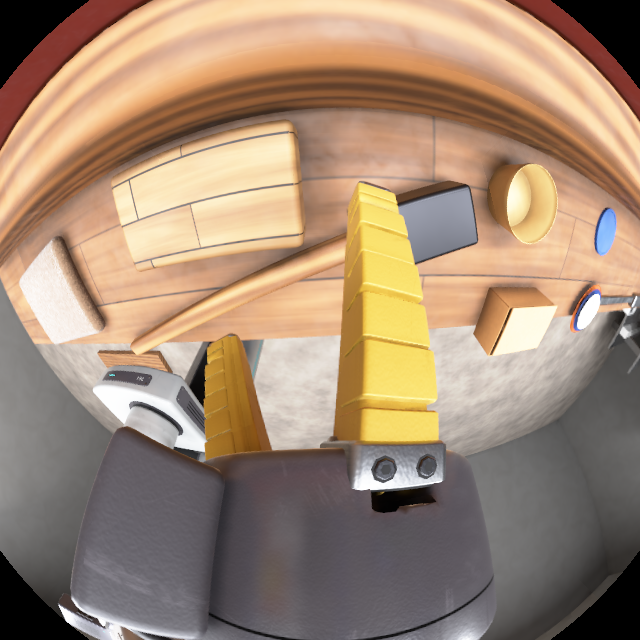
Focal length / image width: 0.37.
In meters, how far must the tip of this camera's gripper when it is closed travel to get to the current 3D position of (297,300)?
0.197

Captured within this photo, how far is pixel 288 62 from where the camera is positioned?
7.6cm

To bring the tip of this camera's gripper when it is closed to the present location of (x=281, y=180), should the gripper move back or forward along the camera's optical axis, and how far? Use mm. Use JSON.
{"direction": "forward", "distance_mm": 45}

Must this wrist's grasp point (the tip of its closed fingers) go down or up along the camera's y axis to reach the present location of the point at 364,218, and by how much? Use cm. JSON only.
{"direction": "up", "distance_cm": 3.0}

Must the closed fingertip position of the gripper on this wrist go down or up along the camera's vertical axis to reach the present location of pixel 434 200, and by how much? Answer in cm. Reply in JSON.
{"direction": "up", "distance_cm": 12.1}

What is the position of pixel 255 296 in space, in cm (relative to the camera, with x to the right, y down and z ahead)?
(-8.2, -3.0, 29.4)

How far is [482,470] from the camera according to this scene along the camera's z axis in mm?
2938

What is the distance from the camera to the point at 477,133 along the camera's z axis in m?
0.184

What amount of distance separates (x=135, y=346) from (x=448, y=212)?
528 millimetres

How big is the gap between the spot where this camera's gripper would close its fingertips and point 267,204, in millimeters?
132

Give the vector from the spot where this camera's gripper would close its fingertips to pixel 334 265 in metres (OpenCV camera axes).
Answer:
(0.012, -0.062, 0.130)

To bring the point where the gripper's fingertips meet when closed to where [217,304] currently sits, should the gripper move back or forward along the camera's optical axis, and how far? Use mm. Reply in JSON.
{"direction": "forward", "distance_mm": 158}

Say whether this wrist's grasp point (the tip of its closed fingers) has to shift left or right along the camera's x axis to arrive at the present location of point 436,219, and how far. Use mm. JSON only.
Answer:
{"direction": "right", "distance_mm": 118}

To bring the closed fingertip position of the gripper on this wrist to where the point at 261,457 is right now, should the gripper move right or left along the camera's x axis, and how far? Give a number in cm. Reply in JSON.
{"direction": "left", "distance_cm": 1.6}

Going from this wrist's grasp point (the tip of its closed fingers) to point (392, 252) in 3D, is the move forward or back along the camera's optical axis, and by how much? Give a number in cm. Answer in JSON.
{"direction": "back", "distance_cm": 7.8}

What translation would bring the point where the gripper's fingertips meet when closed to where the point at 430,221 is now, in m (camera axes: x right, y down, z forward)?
(0.111, -0.102, 0.075)

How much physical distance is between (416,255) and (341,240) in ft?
0.280

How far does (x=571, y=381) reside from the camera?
2176mm

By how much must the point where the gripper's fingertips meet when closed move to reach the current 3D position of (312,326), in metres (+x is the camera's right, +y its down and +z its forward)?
(-0.016, 0.011, 0.220)

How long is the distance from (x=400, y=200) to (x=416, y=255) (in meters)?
0.063
